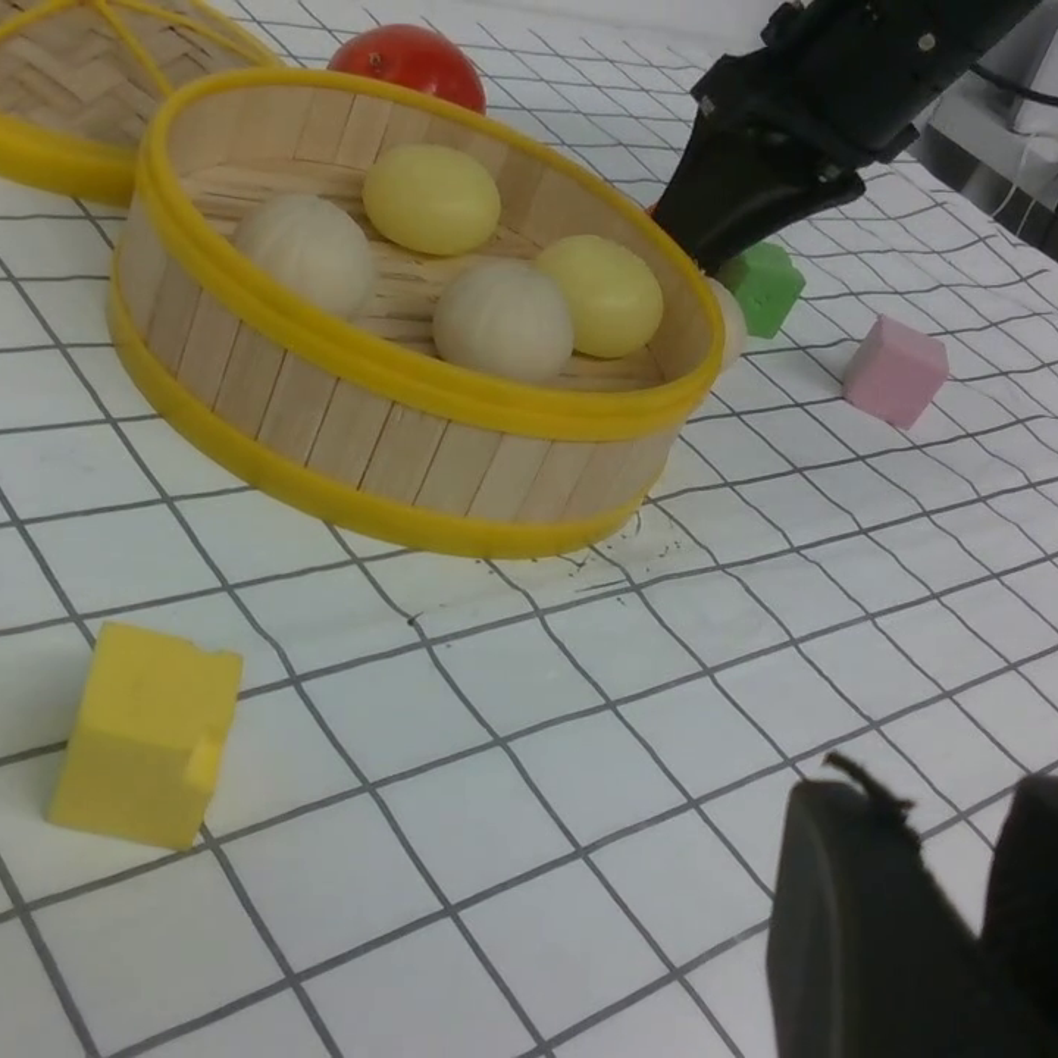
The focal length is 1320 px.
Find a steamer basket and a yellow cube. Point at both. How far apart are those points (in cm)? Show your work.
Steamer basket: pixel (451, 460), depth ~ 40.9 cm
Yellow cube: pixel (138, 781), depth ~ 29.8 cm
Gap in the image plane ~ 10.7 cm
Depth gap = 40.9 - 29.8 = 11.1 cm
Distance = sqrt(gap in the image plane**2 + depth gap**2) = sqrt(10.7**2 + 11.1**2) = 15.4 cm
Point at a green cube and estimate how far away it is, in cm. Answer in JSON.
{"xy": [764, 281], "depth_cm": 62.4}
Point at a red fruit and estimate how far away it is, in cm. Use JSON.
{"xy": [406, 56], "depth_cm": 56.2}
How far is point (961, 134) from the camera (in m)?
1.22
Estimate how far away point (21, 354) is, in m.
0.43
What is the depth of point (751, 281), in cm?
62.4
